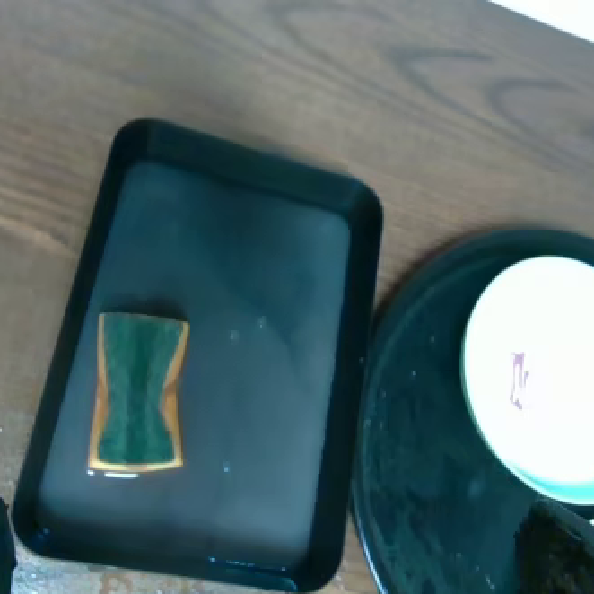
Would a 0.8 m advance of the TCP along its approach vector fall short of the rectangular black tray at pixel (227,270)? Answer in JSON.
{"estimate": false}

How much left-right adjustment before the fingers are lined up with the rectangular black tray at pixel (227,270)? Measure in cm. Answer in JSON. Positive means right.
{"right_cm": -2.7}

